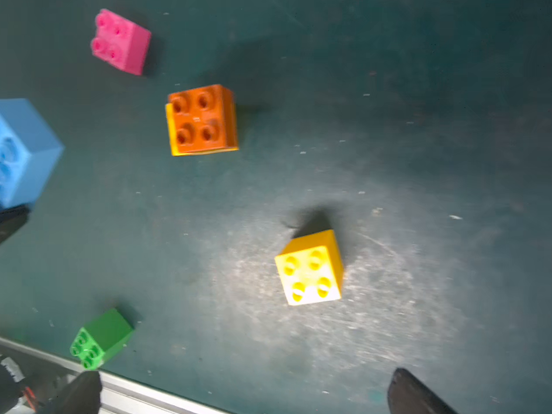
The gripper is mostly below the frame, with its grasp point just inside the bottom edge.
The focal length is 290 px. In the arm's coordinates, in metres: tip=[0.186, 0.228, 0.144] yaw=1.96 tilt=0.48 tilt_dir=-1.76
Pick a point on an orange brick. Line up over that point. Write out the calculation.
Orange brick: pixel (200, 110)
Where the gripper would land: (300, 279)
Error right in the image ~ -0.055 m
Error up in the image ~ 0.093 m
Image right, in the arm's axes = (cos(yaw), sin(yaw)) = (cos(1.96), sin(1.96)) = (-0.379, 0.925)
Image up, in the arm's axes = (-sin(yaw), cos(yaw)) = (-0.925, -0.379)
Move = error right * image right + error up * image up = -0.055 * (-0.379, 0.925) + 0.093 * (-0.925, -0.379) = (-0.065, -0.086) m
Goal = tip + move = (0.186, 0.228) + (-0.065, -0.086) = (0.121, 0.142) m
Length of the move = sqrt((-0.065)**2 + (-0.086)**2) = 0.108 m
Lined up already (within 0.02 m)? 0.108 >= 0.02, so no
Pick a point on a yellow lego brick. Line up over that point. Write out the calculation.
Yellow lego brick: pixel (310, 267)
Where the gripper would land: (300, 279)
Error right in the image ~ 0.006 m
Error up in the image ~ 0.008 m
Image right, in the arm's axes = (cos(yaw), sin(yaw)) = (cos(1.96), sin(1.96)) = (-0.379, 0.925)
Image up, in the arm's axes = (-sin(yaw), cos(yaw)) = (-0.925, -0.379)
Move = error right * image right + error up * image up = 0.006 * (-0.379, 0.925) + 0.008 * (-0.925, -0.379) = (-0.010, 0.003) m
Goal = tip + move = (0.186, 0.228) + (-0.010, 0.003) = (0.176, 0.231) m
Length of the move = sqrt((-0.010)**2 + 0.003**2) = 0.010 m
Lined up already (within 0.02 m)? 0.010 < 0.02, so yes
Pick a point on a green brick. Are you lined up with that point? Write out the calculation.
Green brick: pixel (101, 338)
Where the gripper would land: (300, 279)
Error right in the image ~ -0.187 m
Error up in the image ~ -0.091 m
Image right, in the arm's axes = (cos(yaw), sin(yaw)) = (cos(1.96), sin(1.96)) = (-0.379, 0.925)
Image up, in the arm's axes = (-sin(yaw), cos(yaw)) = (-0.925, -0.379)
Move = error right * image right + error up * image up = -0.187 * (-0.379, 0.925) + (-0.091) * (-0.925, -0.379) = (0.155, -0.138) m
Goal = tip + move = (0.186, 0.228) + (0.155, -0.138) = (0.341, 0.090) m
Length of the move = sqrt(0.155**2 + (-0.138)**2) = 0.208 m
Lined up (within 0.02 m)? 0.208 >= 0.02, so no
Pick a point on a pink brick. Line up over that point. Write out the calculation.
Pink brick: pixel (121, 40)
Where the gripper would land: (300, 279)
Error right in the image ~ -0.147 m
Error up in the image ~ 0.149 m
Image right, in the arm's axes = (cos(yaw), sin(yaw)) = (cos(1.96), sin(1.96)) = (-0.379, 0.925)
Image up, in the arm's axes = (-sin(yaw), cos(yaw)) = (-0.925, -0.379)
Move = error right * image right + error up * image up = -0.147 * (-0.379, 0.925) + 0.149 * (-0.925, -0.379) = (-0.082, -0.192) m
Goal = tip + move = (0.186, 0.228) + (-0.082, -0.192) = (0.104, 0.036) m
Length of the move = sqrt((-0.082)**2 + (-0.192)**2) = 0.209 m
Lined up already (within 0.02 m)? 0.209 >= 0.02, so no
